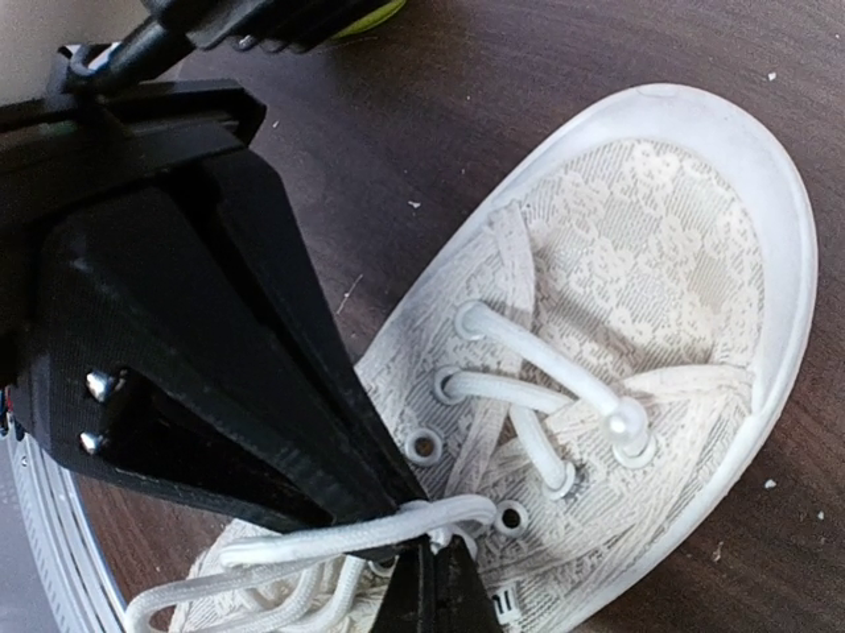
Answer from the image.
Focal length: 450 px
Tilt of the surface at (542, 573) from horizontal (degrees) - 3°
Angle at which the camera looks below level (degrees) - 61°
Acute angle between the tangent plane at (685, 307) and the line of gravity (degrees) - 59°
